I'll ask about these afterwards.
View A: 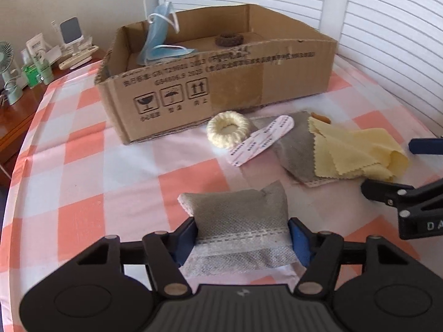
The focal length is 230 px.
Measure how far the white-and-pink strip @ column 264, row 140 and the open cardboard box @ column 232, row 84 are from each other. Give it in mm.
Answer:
64
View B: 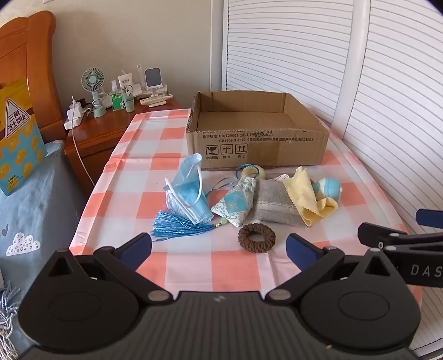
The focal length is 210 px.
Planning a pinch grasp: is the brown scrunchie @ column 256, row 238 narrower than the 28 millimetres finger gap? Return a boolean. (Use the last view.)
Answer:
false
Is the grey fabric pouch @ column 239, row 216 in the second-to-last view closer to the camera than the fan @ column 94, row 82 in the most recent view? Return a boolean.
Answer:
true
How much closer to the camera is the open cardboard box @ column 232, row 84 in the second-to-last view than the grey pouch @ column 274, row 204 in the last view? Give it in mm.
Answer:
72
